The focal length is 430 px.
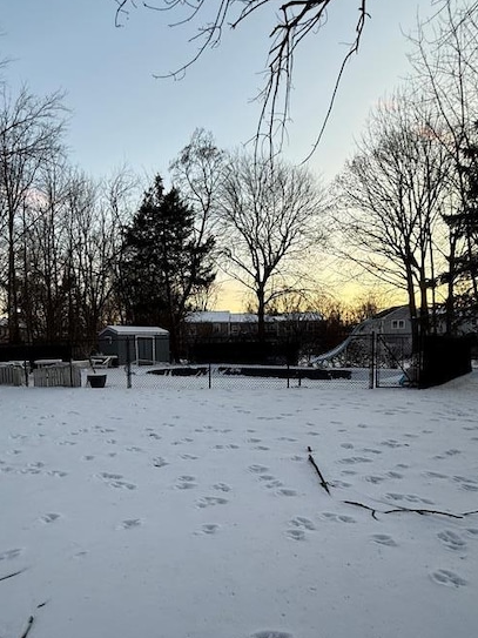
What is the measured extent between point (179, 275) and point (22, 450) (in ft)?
85.3

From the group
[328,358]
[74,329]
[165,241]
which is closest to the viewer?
[328,358]

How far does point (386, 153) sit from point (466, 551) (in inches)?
828

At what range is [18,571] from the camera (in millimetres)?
2395

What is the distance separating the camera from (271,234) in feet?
91.6

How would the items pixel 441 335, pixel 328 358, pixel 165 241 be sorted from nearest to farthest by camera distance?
pixel 441 335 → pixel 328 358 → pixel 165 241

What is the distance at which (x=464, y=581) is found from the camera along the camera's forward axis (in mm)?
2272

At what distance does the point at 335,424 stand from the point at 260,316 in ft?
67.4

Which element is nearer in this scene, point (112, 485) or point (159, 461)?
point (112, 485)

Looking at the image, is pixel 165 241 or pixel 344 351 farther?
pixel 165 241

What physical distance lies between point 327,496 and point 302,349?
69.7 feet

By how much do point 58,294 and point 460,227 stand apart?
20.1m

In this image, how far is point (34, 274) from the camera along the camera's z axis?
2348cm

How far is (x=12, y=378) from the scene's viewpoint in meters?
12.6

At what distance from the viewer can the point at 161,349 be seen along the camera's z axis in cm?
2270

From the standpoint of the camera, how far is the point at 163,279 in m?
30.7

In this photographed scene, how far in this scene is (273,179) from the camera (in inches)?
1063

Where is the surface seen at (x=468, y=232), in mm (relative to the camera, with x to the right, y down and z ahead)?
(6620, -2401, 13063)

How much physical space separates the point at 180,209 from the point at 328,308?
41.6 feet

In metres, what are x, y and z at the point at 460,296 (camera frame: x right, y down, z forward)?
(6.73, -0.58, 13.39)

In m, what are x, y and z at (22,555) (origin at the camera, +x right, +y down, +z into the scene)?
(-1.42, 1.55, 2.59)

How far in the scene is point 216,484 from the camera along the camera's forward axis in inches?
148

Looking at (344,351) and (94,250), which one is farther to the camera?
(94,250)
